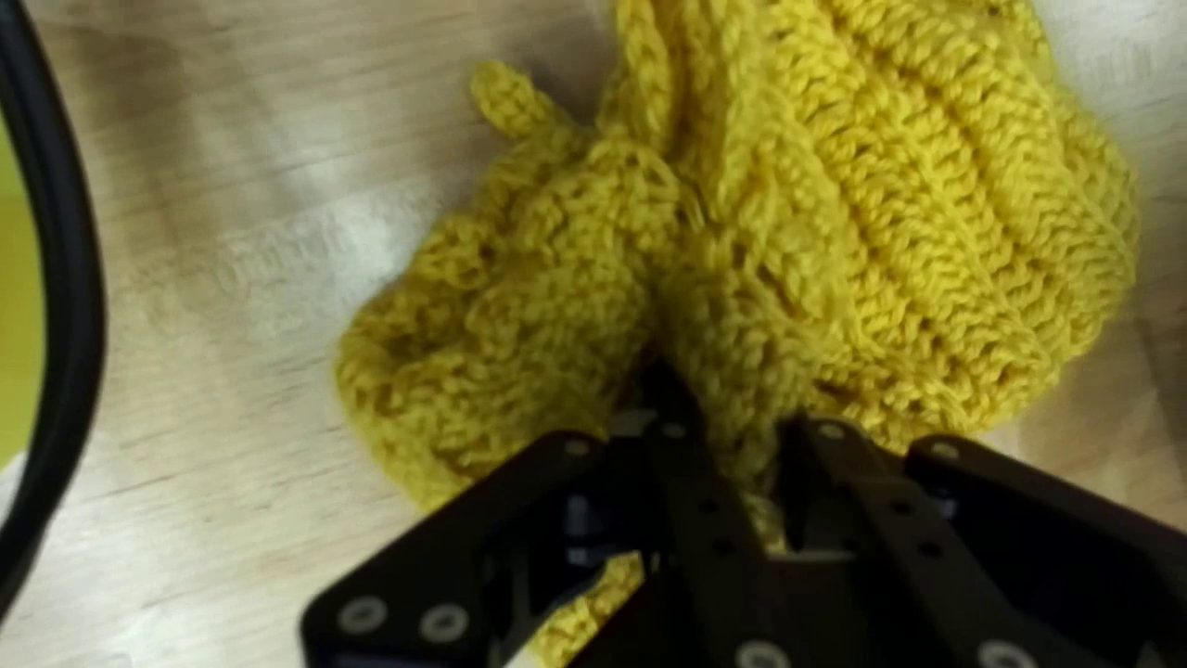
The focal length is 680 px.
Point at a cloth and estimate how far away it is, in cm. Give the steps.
Position in the image: (936, 222)
Endpoints: (399, 274), (1135, 274)
Span in pixels = 1135 − 399 = 736 px
True span ≈ 18.1 cm
Distance from the camera = focal length × true span ÷ span in pixels = 680 × 18.1 ÷ 736 = 16.7 cm
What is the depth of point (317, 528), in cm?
17.6
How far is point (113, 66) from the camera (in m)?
0.147
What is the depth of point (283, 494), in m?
0.173
